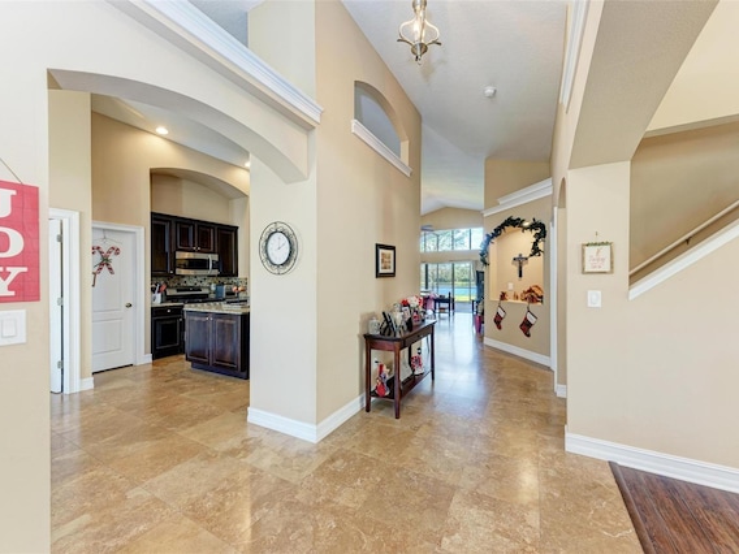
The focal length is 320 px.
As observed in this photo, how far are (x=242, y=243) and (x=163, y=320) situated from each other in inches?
96.7

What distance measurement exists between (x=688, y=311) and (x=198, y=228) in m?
7.08

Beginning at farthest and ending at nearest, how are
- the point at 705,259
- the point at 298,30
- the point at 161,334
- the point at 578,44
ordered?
the point at 161,334 > the point at 298,30 > the point at 705,259 > the point at 578,44

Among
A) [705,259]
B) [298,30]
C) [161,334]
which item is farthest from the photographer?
[161,334]

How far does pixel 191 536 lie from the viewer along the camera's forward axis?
1752 millimetres

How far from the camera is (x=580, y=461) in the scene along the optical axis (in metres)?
2.32

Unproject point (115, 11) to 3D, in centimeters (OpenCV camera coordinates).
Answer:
(-114, -120, 151)

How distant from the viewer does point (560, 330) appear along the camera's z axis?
374 cm

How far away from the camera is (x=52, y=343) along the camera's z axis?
159 inches

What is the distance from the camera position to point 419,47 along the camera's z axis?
2281mm

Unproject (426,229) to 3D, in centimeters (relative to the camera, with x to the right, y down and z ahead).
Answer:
(192, -159, 1065)

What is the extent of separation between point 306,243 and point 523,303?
13.8 ft

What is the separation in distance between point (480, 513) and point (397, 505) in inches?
19.2

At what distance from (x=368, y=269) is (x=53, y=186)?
3.67 metres

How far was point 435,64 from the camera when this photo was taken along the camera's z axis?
140 inches

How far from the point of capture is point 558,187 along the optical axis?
350cm

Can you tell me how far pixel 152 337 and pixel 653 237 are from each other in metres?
6.89

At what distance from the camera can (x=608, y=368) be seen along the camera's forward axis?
7.74ft

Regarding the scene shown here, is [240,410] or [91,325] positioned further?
[91,325]

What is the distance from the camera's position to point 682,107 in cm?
216

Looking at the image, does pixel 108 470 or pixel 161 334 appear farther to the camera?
pixel 161 334

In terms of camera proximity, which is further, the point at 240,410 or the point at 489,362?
the point at 489,362

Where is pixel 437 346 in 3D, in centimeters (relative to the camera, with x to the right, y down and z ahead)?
(138, 138, 633)
